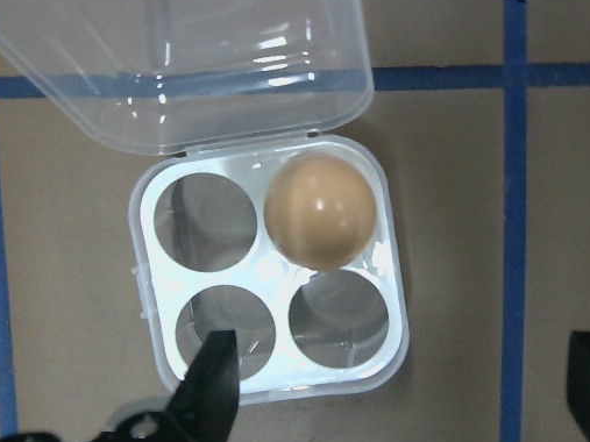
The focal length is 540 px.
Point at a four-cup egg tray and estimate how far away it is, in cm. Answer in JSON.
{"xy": [318, 333], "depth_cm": 23.9}
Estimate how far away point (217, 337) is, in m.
0.136
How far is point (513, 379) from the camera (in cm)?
24.4
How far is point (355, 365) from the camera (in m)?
0.237
